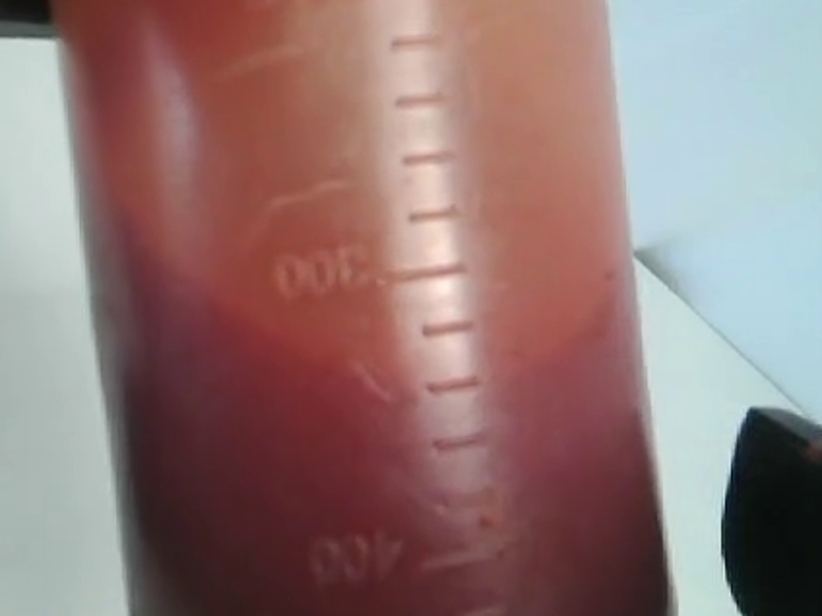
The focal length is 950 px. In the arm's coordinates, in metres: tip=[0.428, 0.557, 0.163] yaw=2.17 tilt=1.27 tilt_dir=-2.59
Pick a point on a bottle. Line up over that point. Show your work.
Bottle: pixel (336, 59)
Spot straight below the gripper: (332, 524)
Offset right in the image ≈ -0.012 m
Offset up in the image ≈ -0.003 m
Image right, in the arm's axes = (cos(yaw), sin(yaw)) = (cos(2.17), sin(2.17)) = (-0.564, 0.826)
Image up, in the arm's axes = (-sin(yaw), cos(yaw)) = (-0.826, -0.564)
Move = offset right × image right + offset up × image up = -0.012 × (-0.564, 0.826) + (-0.003) × (-0.826, -0.564) = (0.009, -0.008) m
Target = tip + move = (0.428, 0.557) + (0.009, -0.008) = (0.437, 0.549) m
Length of the move = √(0.009² + (-0.008)²) = 0.012 m
Lined up to begin with (within 0.02 m)? 0.012 < 0.02, so yes
